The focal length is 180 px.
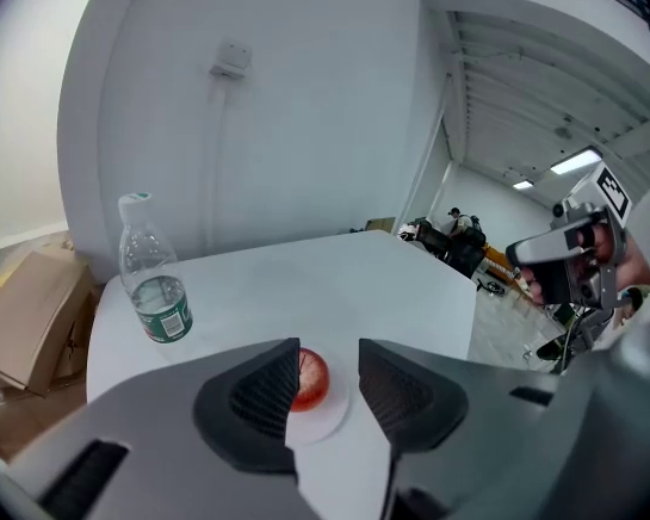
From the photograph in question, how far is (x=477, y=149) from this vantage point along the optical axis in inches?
119.60

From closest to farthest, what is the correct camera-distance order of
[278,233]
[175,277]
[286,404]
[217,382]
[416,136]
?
[217,382], [286,404], [175,277], [278,233], [416,136]

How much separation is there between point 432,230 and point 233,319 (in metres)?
2.616

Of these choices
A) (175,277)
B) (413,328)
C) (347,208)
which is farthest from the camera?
(347,208)

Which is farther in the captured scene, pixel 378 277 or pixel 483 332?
pixel 483 332

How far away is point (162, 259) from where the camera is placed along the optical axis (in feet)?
0.460

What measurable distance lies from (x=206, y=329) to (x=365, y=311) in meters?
0.309

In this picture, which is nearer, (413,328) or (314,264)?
(413,328)

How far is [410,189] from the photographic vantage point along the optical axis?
173.6 cm

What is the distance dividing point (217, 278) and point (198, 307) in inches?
3.33

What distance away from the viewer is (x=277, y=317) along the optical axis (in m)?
0.316

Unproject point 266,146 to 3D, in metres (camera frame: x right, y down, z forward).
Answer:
(-0.175, -0.337, 0.467)

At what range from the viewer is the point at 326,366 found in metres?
0.202

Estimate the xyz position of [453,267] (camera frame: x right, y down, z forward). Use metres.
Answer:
(1.660, 0.105, 2.020)

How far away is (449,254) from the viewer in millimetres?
2089

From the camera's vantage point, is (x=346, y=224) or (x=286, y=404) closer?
(x=286, y=404)

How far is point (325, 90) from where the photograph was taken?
0.484m

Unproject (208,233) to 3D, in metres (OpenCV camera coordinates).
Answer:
(-0.337, -0.076, 0.466)

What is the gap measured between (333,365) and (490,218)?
5934 mm

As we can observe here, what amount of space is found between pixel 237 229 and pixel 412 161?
1604mm

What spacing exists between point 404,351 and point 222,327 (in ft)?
0.960

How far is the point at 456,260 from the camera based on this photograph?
2.023 metres

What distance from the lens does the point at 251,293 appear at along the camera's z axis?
1.137 feet
